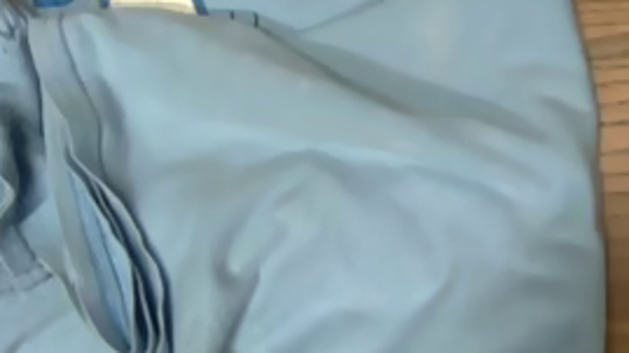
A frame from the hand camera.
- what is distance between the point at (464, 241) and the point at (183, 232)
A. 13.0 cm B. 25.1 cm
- A
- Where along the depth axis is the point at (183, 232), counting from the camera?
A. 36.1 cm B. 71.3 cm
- A
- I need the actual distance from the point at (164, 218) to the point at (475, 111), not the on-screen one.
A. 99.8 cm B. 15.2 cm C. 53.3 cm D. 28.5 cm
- B
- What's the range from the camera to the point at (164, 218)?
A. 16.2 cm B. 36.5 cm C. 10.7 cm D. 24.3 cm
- B
